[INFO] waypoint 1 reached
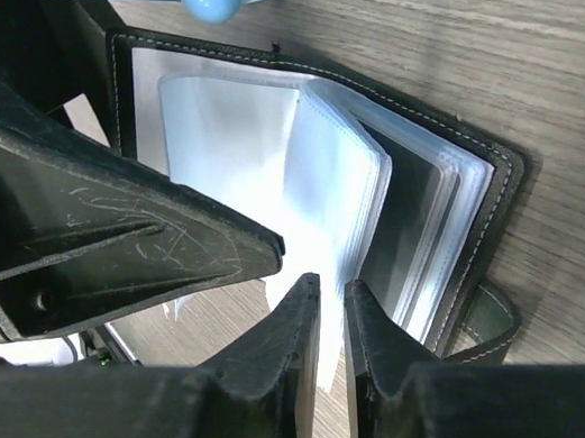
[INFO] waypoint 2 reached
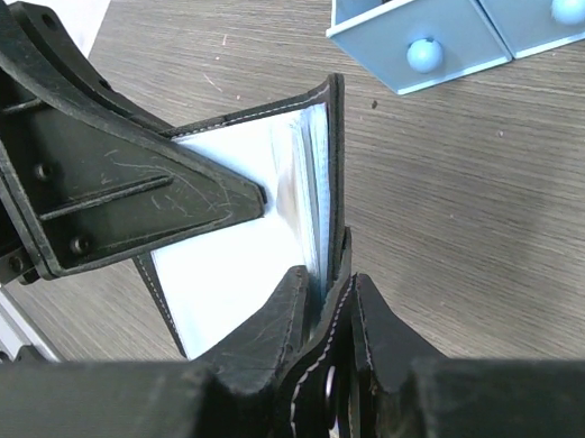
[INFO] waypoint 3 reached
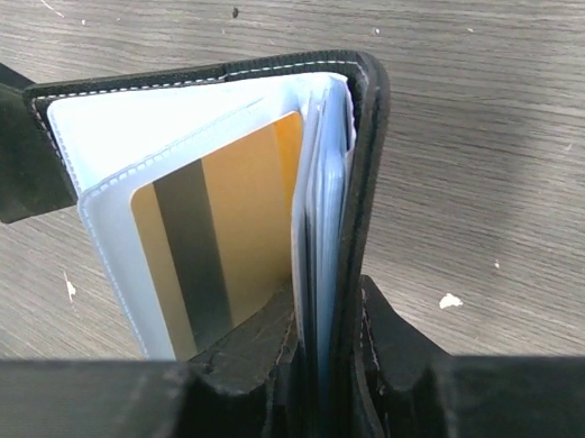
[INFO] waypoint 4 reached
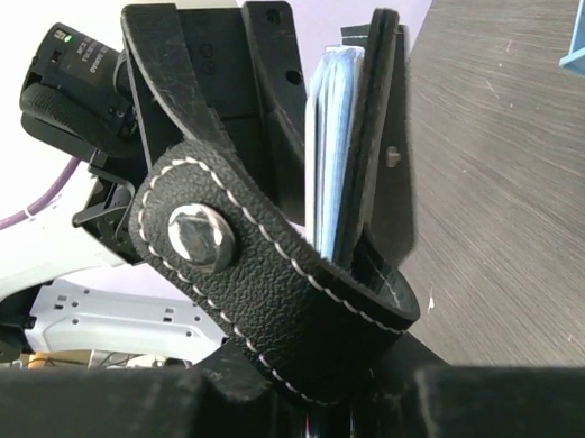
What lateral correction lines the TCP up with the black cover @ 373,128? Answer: 9 millimeters to the right
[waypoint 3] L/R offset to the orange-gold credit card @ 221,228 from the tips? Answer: 26 millimeters to the left
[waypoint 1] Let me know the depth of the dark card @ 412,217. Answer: 149 millimeters
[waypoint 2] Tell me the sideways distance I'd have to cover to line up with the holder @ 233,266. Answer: 40 millimeters to the left
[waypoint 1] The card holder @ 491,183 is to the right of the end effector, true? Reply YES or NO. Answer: YES
